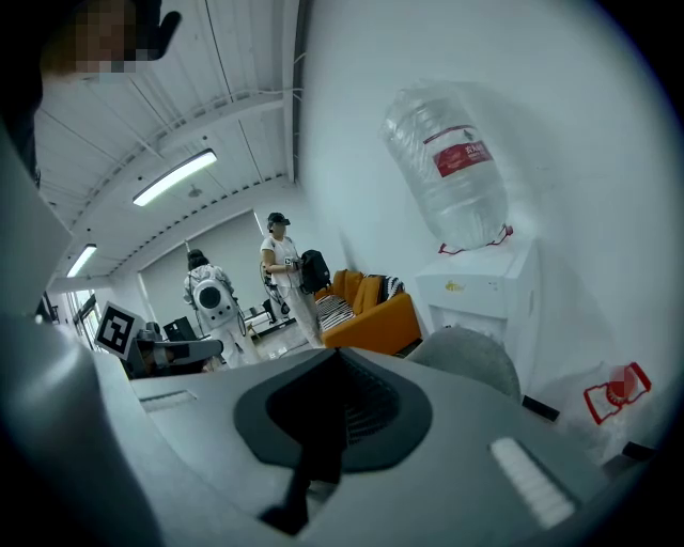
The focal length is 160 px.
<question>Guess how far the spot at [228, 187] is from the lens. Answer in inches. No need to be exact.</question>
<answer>Its depth is about 96 in.</answer>
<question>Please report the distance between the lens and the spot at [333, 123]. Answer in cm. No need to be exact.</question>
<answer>Around 102 cm.</answer>
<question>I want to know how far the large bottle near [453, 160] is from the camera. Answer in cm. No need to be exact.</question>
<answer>Around 28 cm.</answer>
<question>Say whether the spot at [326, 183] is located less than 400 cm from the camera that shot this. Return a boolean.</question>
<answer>True</answer>
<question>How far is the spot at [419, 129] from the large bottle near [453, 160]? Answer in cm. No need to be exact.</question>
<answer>Estimated: 12 cm.</answer>
